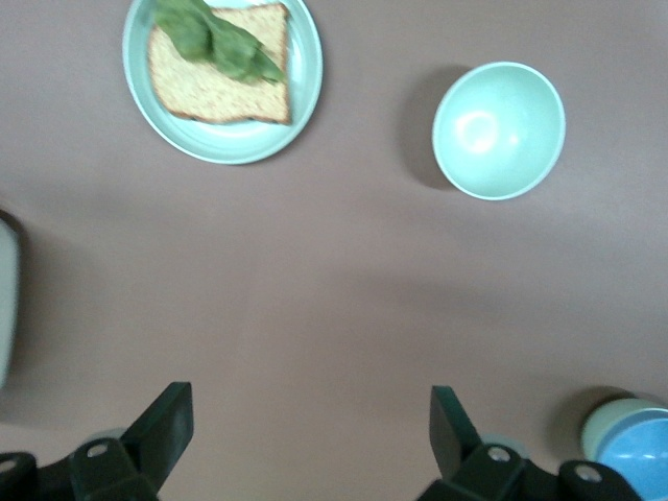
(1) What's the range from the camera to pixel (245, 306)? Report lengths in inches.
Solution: about 19.8 in
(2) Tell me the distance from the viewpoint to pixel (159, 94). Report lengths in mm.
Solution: about 420 mm
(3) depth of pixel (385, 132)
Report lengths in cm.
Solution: about 45.7 cm
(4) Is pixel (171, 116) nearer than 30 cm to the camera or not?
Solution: no
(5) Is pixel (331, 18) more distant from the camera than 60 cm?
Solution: no
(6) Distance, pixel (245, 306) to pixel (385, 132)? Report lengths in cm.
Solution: about 26.8 cm
